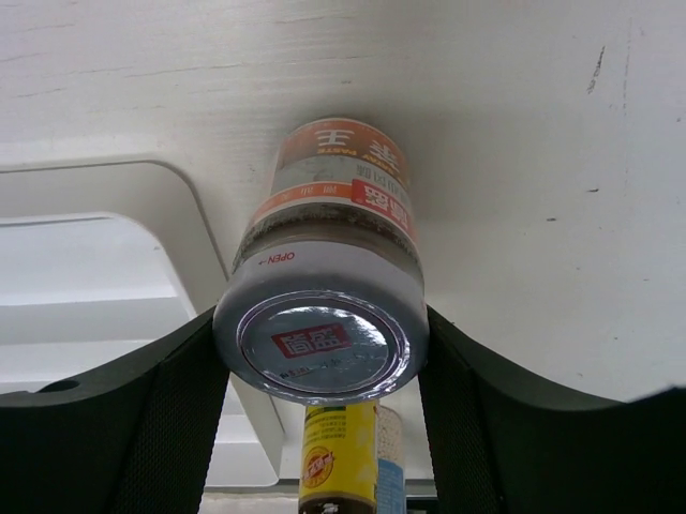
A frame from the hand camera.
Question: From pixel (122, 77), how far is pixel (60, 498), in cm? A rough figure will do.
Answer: About 16 cm.

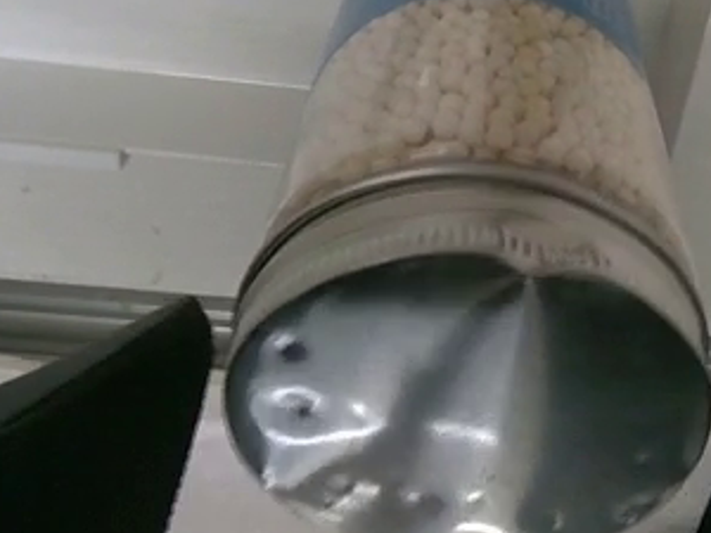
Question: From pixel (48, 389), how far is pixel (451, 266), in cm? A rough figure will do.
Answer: About 5 cm.

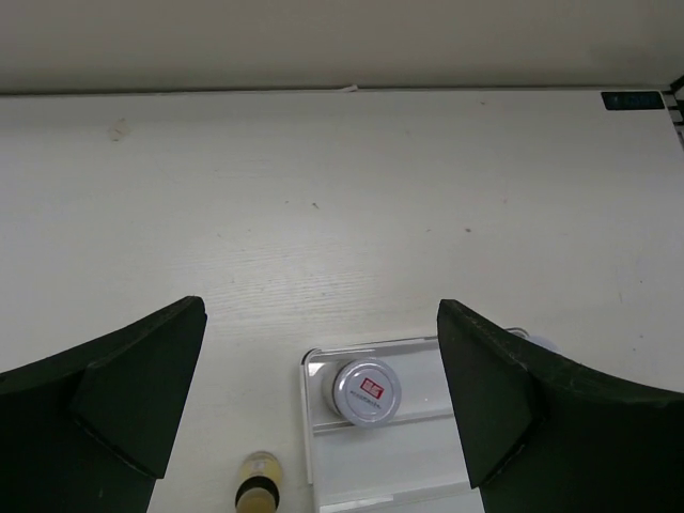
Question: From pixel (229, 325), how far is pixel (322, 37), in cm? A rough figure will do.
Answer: About 36 cm.

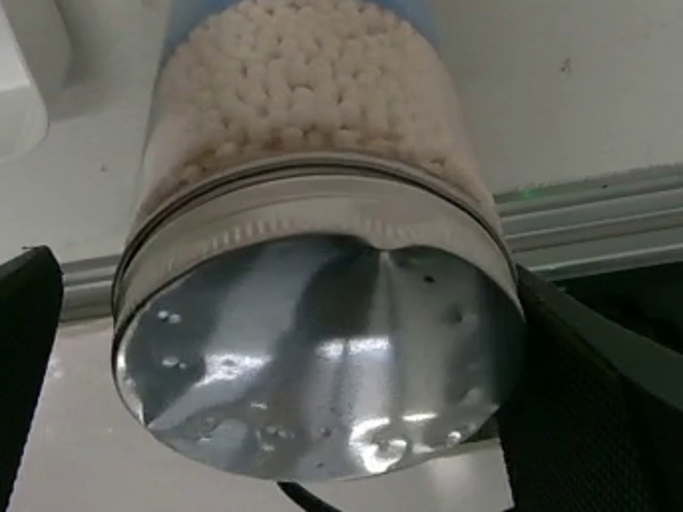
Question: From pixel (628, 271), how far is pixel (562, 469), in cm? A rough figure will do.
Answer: About 24 cm.

